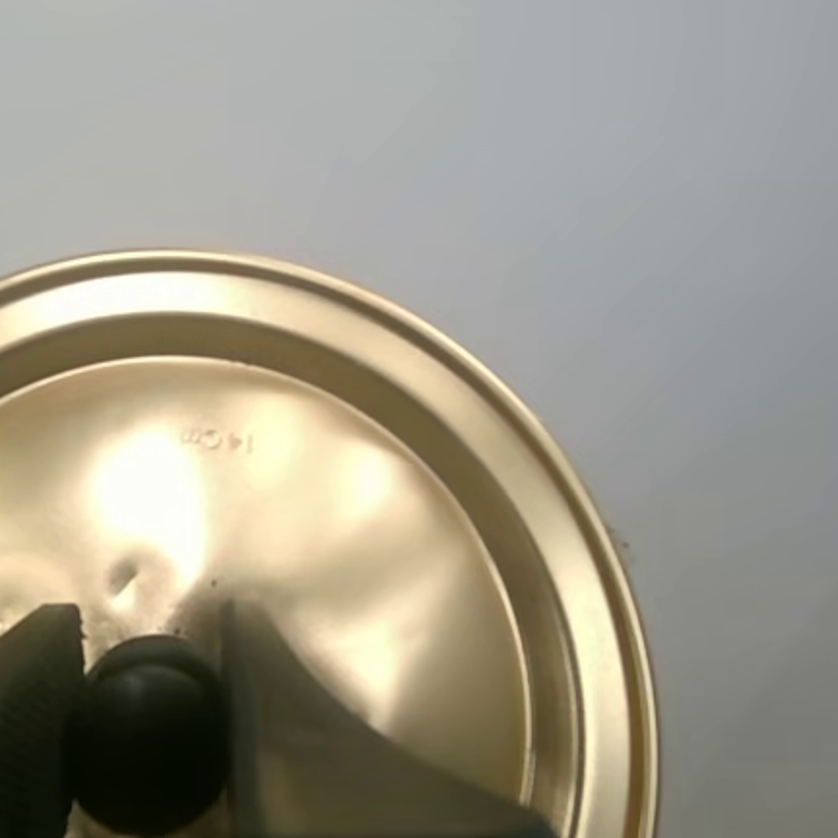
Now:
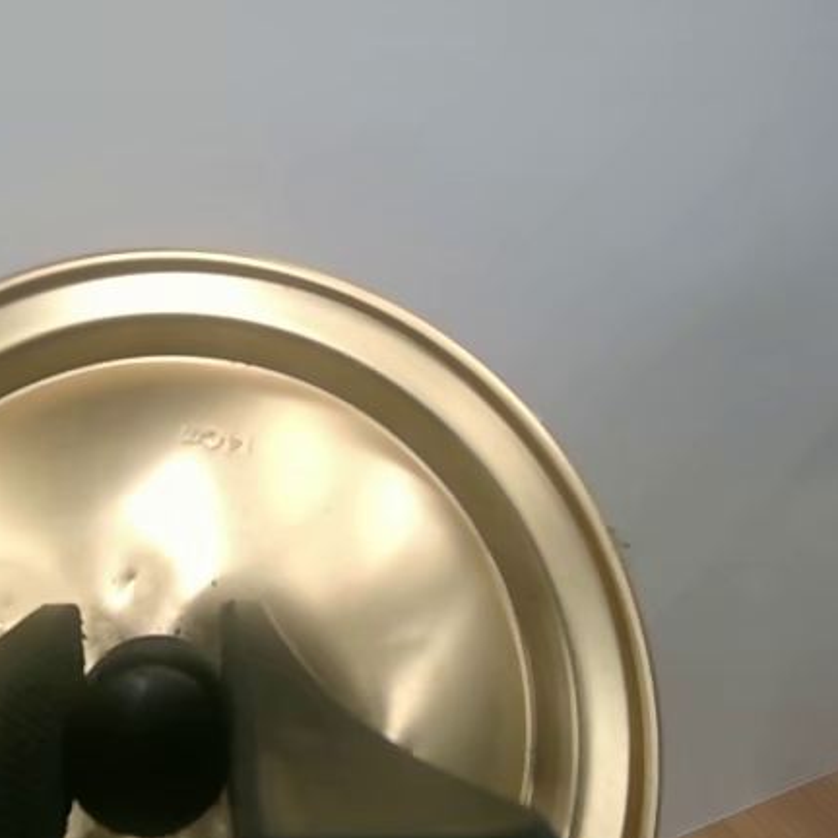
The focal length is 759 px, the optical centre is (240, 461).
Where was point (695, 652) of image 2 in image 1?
[775, 742]
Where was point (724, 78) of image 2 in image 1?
[716, 184]
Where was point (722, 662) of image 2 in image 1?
[807, 751]
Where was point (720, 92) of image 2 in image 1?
[714, 196]
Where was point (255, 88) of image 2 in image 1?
[273, 233]
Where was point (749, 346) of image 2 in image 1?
[782, 426]
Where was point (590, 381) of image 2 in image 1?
[624, 473]
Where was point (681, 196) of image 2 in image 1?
[691, 292]
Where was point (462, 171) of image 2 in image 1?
[475, 289]
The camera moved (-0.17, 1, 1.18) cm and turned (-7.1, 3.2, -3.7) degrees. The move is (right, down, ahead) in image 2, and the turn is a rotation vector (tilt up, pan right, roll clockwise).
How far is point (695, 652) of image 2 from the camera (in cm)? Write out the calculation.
Match in image 1: (775, 742)
Lens distortion: too large to triangulate
Estimated depth ≈ 46.4 cm
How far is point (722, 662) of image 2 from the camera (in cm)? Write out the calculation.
Match in image 1: (807, 751)
Lens distortion: too large to triangulate
Estimated depth ≈ 47.4 cm
